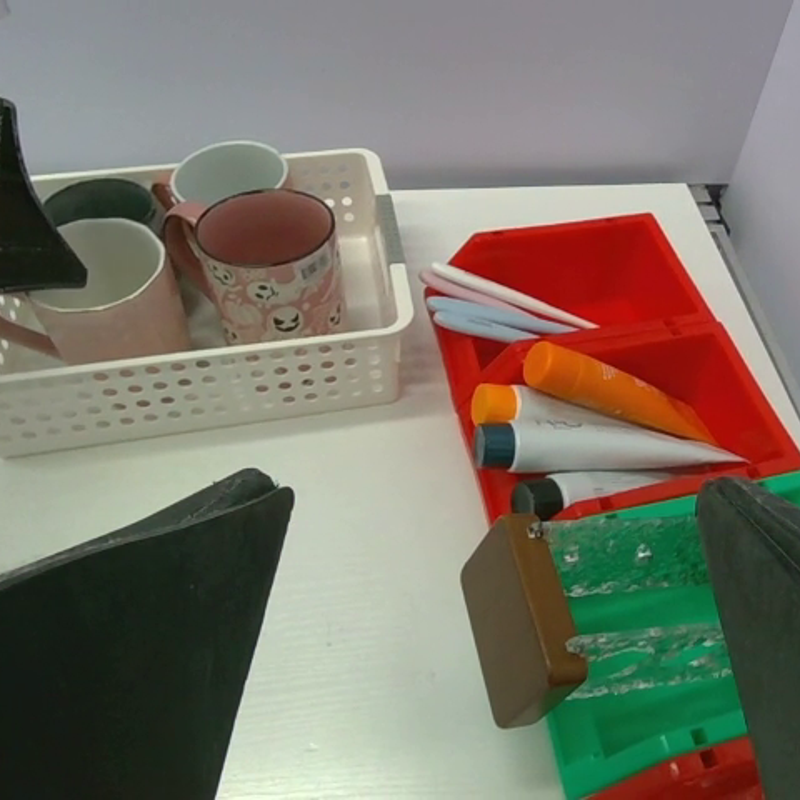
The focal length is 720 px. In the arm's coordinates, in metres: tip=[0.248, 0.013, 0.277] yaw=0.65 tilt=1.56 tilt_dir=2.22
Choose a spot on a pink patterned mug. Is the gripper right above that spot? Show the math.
Pink patterned mug: pixel (260, 237)
Where the gripper would land: (468, 779)
Offset right in the picture ≈ -0.142 m
Offset up in the picture ≈ 0.279 m
Picture right, in the arm's axes = (cos(yaw), sin(yaw)) = (cos(0.65), sin(0.65)) = (0.796, 0.605)
Picture up, in the arm's axes = (-sin(yaw), cos(yaw)) = (-0.605, 0.796)
Move = offset right · picture right + offset up · picture up = -0.142 · (0.796, 0.605) + 0.279 · (-0.605, 0.796) = (-0.282, 0.136) m
Target = tip + move = (0.248, 0.013) + (-0.282, 0.136) = (-0.034, 0.149) m
Distance to move = √((-0.282)² + 0.136²) = 0.313 m
Lined up (within 0.02 m)? 0.313 ≥ 0.02, so no
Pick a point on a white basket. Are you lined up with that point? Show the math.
White basket: pixel (34, 404)
Where the gripper would land: (468, 779)
Offset right in the picture ≈ -0.269 m
Offset up in the picture ≈ 0.185 m
Picture right, in the arm's axes = (cos(yaw), sin(yaw)) = (cos(0.65), sin(0.65)) = (0.796, 0.605)
Picture up, in the arm's axes = (-sin(yaw), cos(yaw)) = (-0.605, 0.796)
Move = offset right · picture right + offset up · picture up = -0.269 · (0.796, 0.605) + 0.185 · (-0.605, 0.796) = (-0.326, -0.015) m
Target = tip + move = (0.248, 0.013) + (-0.326, -0.015) = (-0.078, -0.002) m
Distance to move = √((-0.326)² + (-0.015)²) = 0.326 m
Lined up (within 0.02 m)? 0.326 ≥ 0.02, so no
